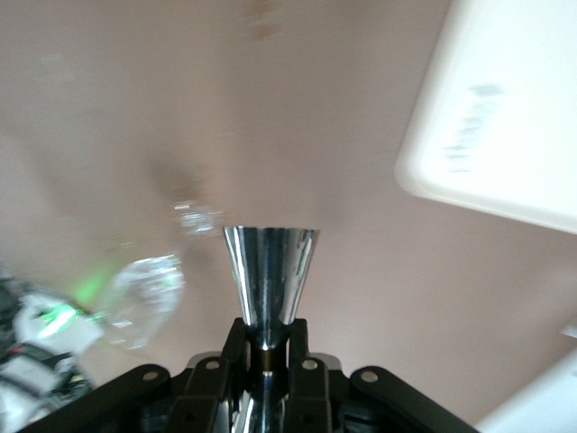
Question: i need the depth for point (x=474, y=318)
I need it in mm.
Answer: Depth: 480 millimeters.

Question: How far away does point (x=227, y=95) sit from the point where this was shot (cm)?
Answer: It's roughly 36.8 centimeters from the lens.

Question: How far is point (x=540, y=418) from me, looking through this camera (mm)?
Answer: Somewhere near 588 millimeters.

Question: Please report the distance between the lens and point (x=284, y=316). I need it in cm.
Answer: Point (x=284, y=316) sits about 13.9 centimeters away.

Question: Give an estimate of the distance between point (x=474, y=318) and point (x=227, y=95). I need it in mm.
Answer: Around 433 millimeters.

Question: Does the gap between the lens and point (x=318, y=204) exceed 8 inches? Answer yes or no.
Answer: yes

